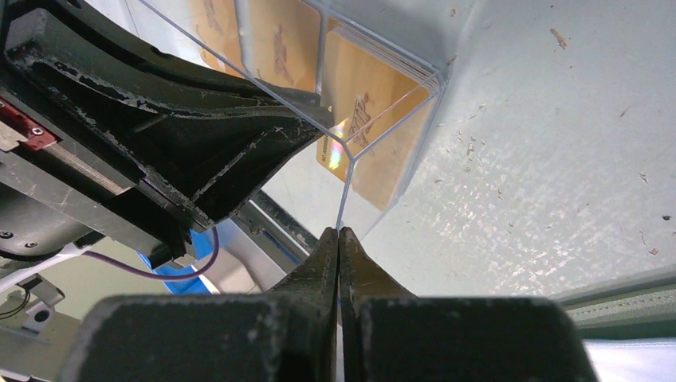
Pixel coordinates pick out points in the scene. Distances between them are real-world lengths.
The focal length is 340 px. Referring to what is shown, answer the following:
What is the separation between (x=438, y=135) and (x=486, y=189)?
0.109ft

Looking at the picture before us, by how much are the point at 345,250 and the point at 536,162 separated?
8.4 cm

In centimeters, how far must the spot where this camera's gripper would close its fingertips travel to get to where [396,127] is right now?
5.6

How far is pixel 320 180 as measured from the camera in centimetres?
25.8

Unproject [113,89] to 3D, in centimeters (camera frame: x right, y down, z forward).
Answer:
(-6.7, -3.1, 10.1)

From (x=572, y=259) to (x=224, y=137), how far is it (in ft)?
0.521

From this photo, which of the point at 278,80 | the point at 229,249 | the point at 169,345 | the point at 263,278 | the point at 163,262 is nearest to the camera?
the point at 169,345

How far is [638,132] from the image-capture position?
0.105 metres

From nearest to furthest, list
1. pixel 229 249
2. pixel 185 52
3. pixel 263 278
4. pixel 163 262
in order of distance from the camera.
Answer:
pixel 163 262, pixel 185 52, pixel 263 278, pixel 229 249

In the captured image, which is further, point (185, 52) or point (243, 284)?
point (243, 284)

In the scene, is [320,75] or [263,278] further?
[263,278]

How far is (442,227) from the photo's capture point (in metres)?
0.194

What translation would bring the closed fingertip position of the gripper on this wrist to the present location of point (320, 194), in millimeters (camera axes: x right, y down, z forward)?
(-16, -15, 122)

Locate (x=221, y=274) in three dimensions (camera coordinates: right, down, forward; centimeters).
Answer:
(-19.4, 13.3, 55.4)

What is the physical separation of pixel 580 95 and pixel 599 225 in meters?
0.053

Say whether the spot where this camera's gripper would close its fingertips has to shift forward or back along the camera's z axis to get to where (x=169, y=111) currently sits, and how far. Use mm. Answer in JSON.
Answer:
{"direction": "back", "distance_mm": 32}

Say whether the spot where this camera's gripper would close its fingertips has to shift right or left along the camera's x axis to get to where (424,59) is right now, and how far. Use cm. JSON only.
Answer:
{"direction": "right", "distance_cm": 3.5}

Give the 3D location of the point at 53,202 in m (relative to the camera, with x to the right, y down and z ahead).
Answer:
(-0.091, 0.003, 0.107)

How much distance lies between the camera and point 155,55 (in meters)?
0.137

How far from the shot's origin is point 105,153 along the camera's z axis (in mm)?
109

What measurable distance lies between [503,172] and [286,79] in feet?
0.440

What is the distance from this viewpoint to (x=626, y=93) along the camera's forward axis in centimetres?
10.1

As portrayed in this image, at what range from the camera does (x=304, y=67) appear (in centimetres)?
19.0

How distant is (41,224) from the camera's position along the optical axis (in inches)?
4.84

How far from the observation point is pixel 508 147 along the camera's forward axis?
0.138m

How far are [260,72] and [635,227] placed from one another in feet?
0.684

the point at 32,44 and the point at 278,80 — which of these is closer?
the point at 32,44
